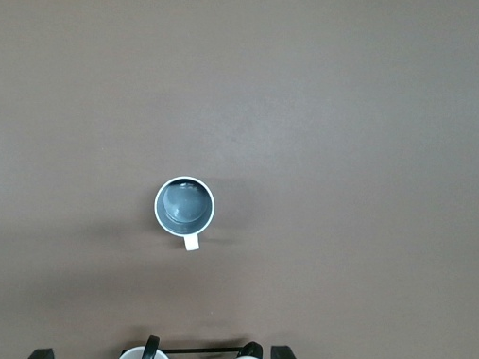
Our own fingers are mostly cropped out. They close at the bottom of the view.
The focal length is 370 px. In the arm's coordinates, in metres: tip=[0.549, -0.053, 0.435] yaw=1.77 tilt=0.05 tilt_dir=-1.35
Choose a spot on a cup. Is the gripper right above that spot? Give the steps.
Cup: pixel (183, 205)
Going straight down, the gripper lands at: (189, 231)
Gap right in the image ≈ -0.011 m
Gap up in the image ≈ 0.034 m
Image right, in the arm's axes = (cos(yaw), sin(yaw)) = (cos(1.77), sin(1.77)) = (-0.198, 0.980)
Image up, in the arm's axes = (-sin(yaw), cos(yaw)) = (-0.980, -0.198)
Move = gap right * image right + gap up * image up = -0.011 * (-0.198, 0.980) + 0.034 * (-0.980, -0.198) = (-0.031, -0.018) m
Goal = tip + move = (0.549, -0.053) + (-0.031, -0.018) = (0.518, -0.071) m
Length of the move = sqrt((-0.031)^2 + (-0.018)^2) = 0.036 m
Lined up (within 0.02 m)? 0.036 >= 0.02, so no
